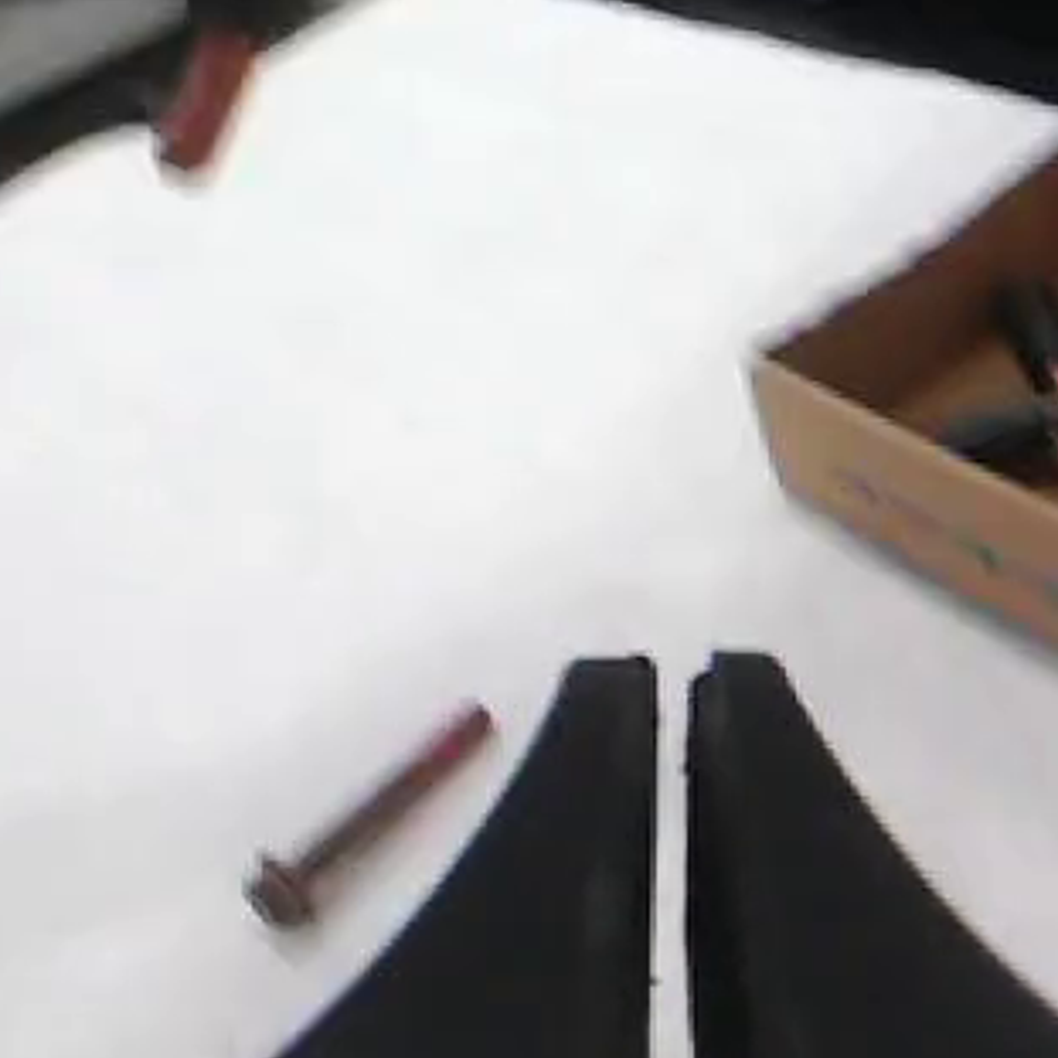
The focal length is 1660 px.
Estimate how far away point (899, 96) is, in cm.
65.3
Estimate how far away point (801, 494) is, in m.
0.48
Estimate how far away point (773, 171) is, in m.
0.63
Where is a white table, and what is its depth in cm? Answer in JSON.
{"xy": [76, 474], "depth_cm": 58.2}
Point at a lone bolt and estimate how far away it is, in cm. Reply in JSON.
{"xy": [369, 818], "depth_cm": 41.8}
